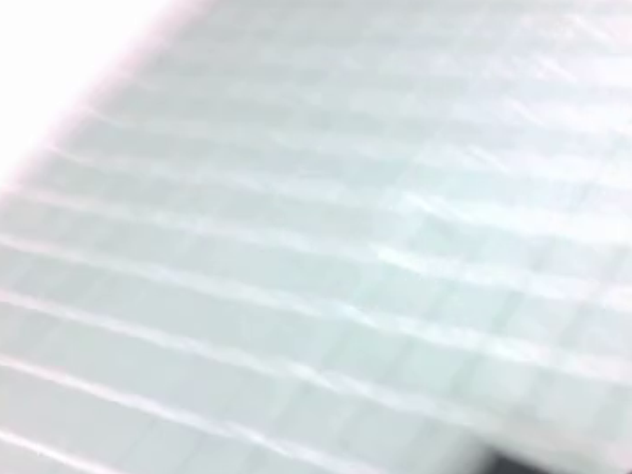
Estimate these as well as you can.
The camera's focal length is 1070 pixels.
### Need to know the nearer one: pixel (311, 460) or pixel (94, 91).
pixel (311, 460)

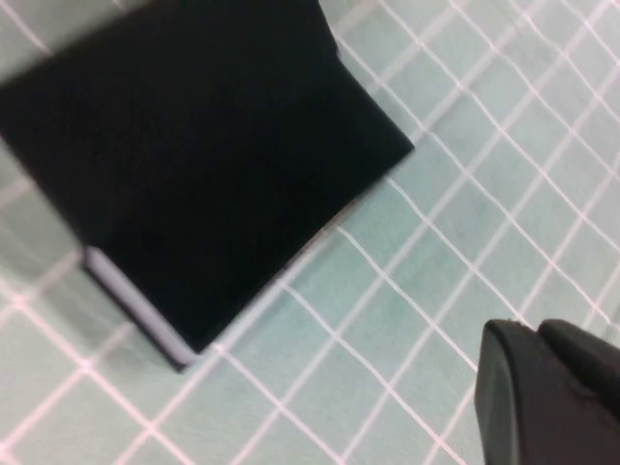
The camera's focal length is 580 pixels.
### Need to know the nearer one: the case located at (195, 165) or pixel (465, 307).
case located at (195, 165)

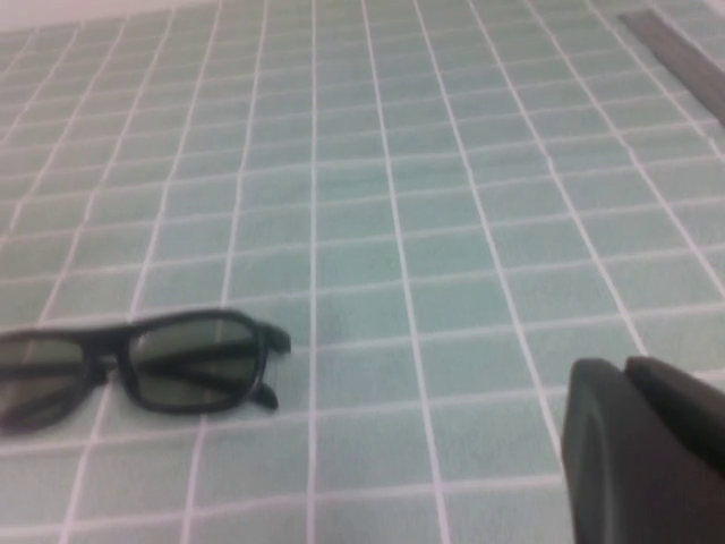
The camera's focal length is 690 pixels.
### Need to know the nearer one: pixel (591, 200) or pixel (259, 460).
pixel (259, 460)

